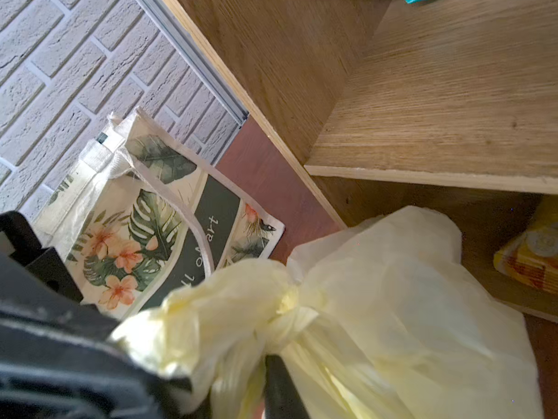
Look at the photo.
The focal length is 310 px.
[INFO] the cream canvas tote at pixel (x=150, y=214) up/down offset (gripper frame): down: 70 mm
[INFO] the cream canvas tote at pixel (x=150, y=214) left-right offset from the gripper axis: left: 86 mm
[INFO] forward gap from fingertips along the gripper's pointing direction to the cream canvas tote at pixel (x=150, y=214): 214 mm
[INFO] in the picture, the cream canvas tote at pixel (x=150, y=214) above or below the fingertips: above
